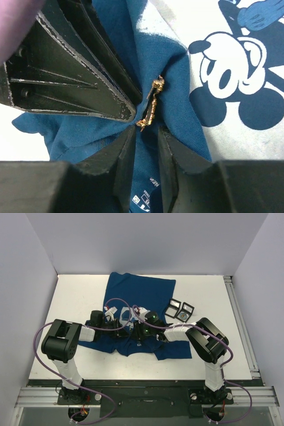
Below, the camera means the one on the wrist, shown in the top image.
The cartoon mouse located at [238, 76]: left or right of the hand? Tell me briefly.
Right for the cartoon mouse located at [238, 76].
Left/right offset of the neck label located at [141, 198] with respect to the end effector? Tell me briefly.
Roughly 0.004 meters left.
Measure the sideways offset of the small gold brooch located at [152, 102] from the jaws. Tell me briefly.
0.005 meters right.
